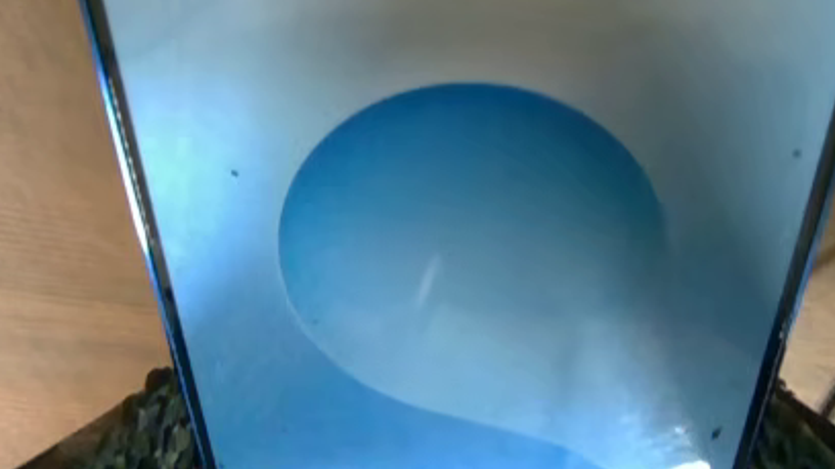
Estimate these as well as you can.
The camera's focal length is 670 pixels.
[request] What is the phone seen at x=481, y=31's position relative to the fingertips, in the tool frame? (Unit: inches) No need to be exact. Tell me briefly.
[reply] Should be 0 inches right, 2 inches up and 0 inches back.
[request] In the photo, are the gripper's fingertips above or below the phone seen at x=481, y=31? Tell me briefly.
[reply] The gripper's fingertips appear below the phone seen at x=481, y=31 in the photo.
